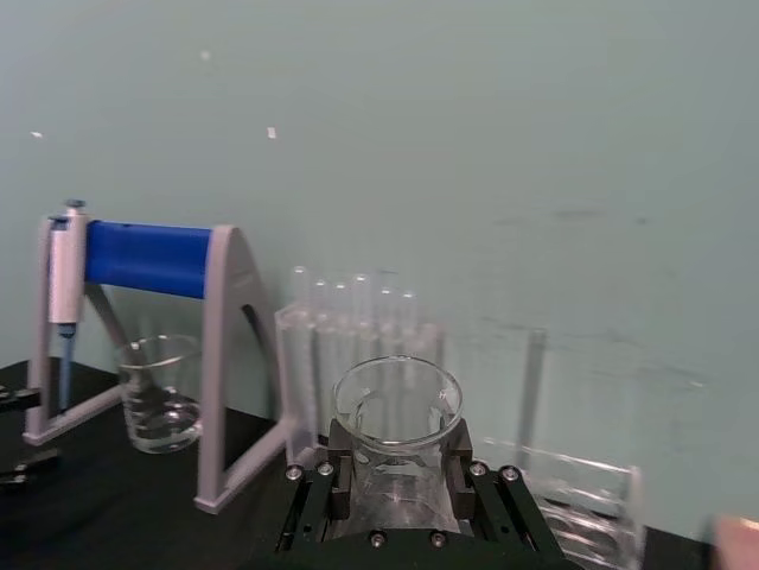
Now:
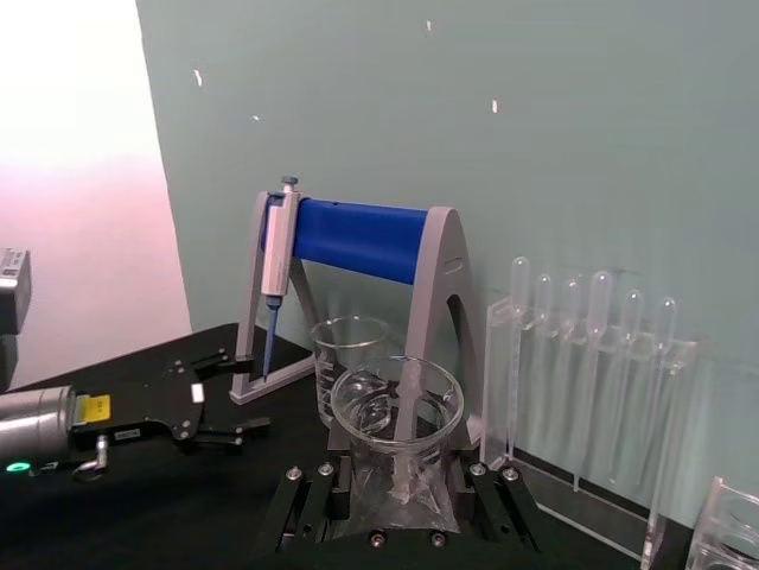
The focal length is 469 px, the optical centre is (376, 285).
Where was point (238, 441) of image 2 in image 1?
[20, 479]
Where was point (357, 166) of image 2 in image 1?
[152, 187]
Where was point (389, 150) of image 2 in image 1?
[182, 171]
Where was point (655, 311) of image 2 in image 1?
[401, 303]
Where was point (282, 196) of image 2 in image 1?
[67, 220]
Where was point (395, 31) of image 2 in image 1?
[175, 59]
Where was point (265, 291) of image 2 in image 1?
[55, 320]
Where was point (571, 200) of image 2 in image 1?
[340, 215]
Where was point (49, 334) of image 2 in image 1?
out of view
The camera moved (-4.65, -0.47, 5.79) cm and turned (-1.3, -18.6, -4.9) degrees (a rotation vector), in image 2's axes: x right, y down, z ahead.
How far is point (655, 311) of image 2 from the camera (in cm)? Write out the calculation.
In image 1: (401, 303)
Lens distortion: small
Corrected for the turn = (401, 303) rotated by (1.3, 18.6, 4.9) degrees = (561, 302)
Shift in x = 561 − 655 = -94 px
Pixels from centre = 561 − 376 = 185 px
Depth = (focal length × move right − pixels from centre × move ahead) ÷ shift = (469 × (-4.65) − 185 × 5.79) ÷ (-94) = (-2180.85 − 1071.15) ÷ (-94) = -3252 ÷ (-94) = 34.6 cm
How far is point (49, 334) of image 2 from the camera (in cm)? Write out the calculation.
In image 1: out of view, so can't triangulate
Estimated depth ≈ 95.4 cm
